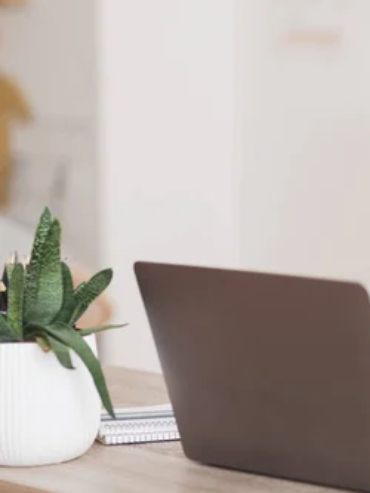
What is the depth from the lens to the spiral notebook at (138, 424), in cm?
333.2
